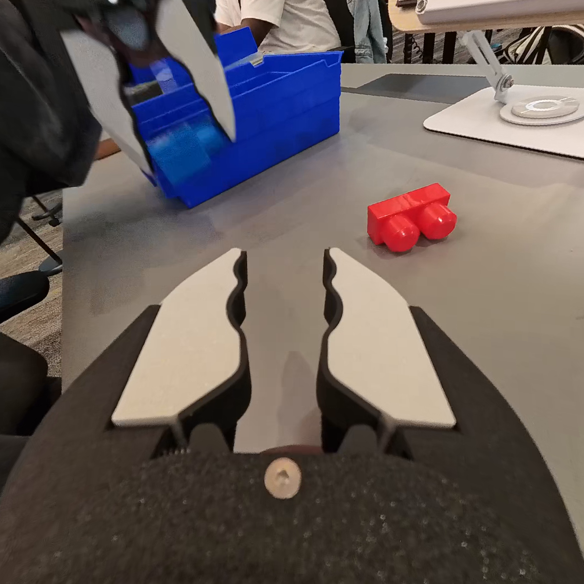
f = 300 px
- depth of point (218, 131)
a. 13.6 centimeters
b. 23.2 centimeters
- b. 23.2 centimeters
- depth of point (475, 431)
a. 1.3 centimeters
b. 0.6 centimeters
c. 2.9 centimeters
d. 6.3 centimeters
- d. 6.3 centimeters
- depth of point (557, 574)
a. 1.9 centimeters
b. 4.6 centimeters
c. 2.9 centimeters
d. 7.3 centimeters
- b. 4.6 centimeters
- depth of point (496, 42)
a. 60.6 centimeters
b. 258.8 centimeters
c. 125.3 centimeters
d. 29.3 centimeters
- b. 258.8 centimeters
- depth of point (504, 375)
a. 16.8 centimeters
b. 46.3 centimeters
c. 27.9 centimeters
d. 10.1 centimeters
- a. 16.8 centimeters
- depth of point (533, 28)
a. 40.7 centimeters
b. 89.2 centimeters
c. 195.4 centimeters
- c. 195.4 centimeters
